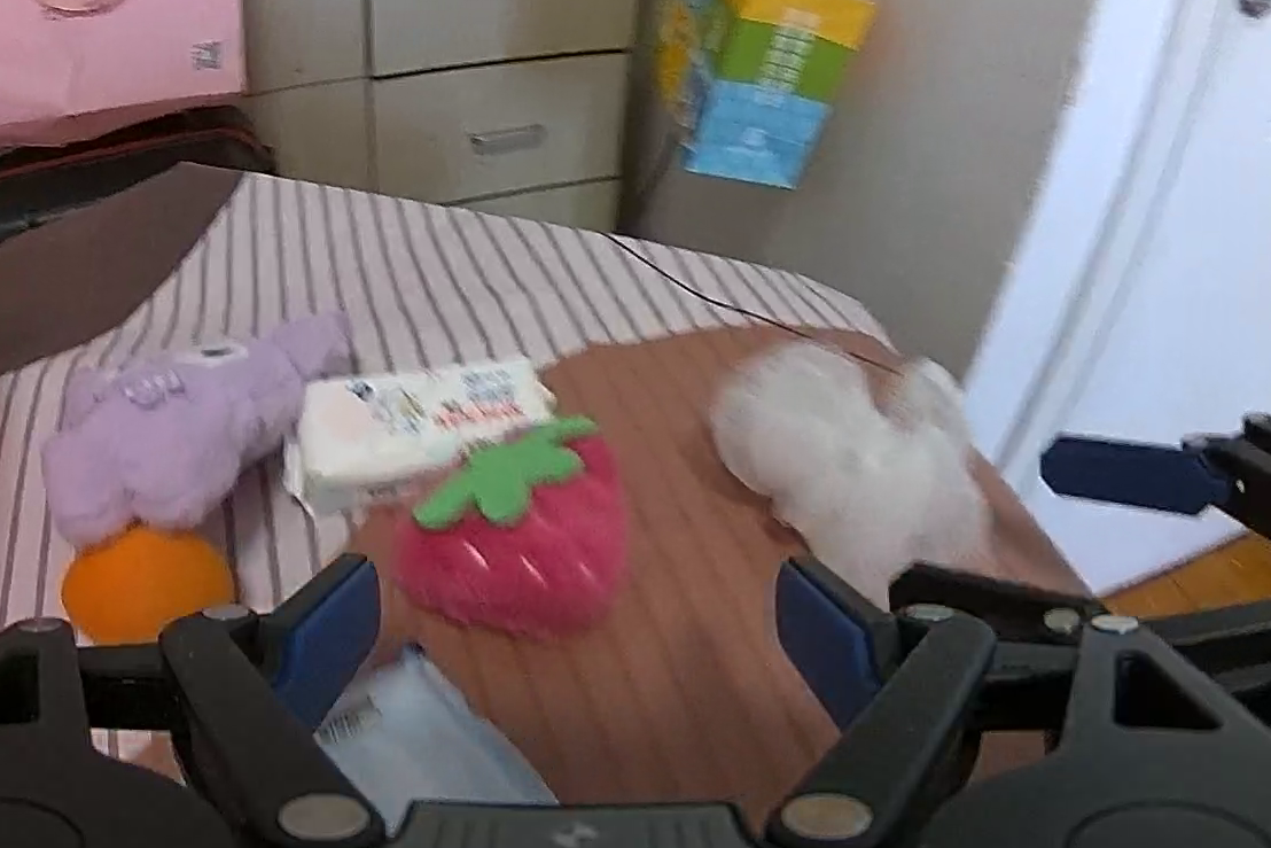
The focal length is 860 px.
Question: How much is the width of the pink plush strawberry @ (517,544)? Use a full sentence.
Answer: Edge to edge, the pink plush strawberry @ (517,544) spans 5.9 cm.

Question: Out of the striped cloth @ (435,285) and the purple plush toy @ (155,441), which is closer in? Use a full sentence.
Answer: Between the striped cloth @ (435,285) and the purple plush toy @ (155,441), the one that comes first in depth is the purple plush toy.

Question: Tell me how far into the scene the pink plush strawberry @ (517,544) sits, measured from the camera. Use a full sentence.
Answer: From the viewpoint of this photo, the pink plush strawberry @ (517,544) is 21.2 cm away.

